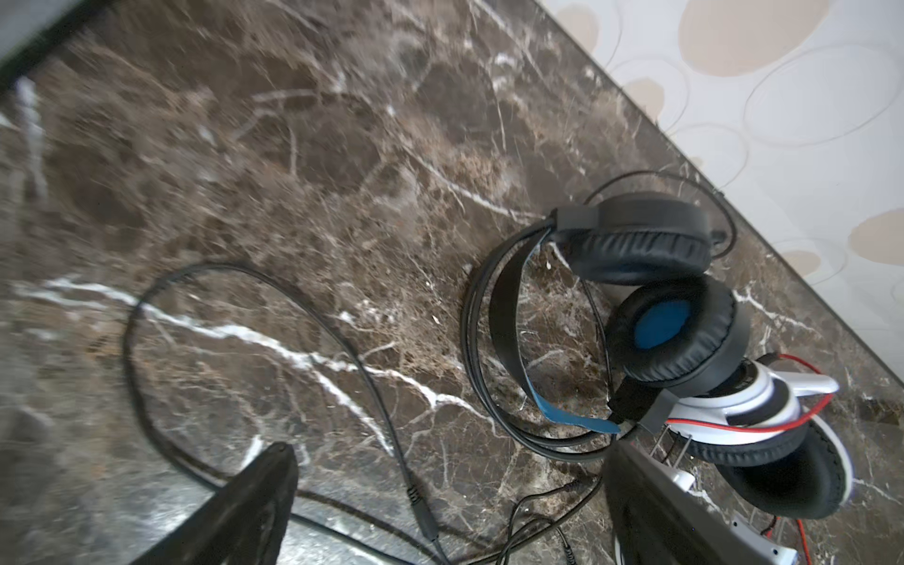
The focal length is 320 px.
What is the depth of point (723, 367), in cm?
22.6
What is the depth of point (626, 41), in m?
0.351
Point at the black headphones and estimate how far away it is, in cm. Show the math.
Position in the image: (641, 240)
Edge pixels: (475, 390), (709, 265)
Size in the image = √((709 − 475)² + (390 − 265)²) = 265 px
True size ≈ 19.8 cm
Depth = focal length × true size ÷ size in the image = 320 × 19.8 ÷ 265 = 23.9 cm
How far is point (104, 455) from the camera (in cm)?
18.1
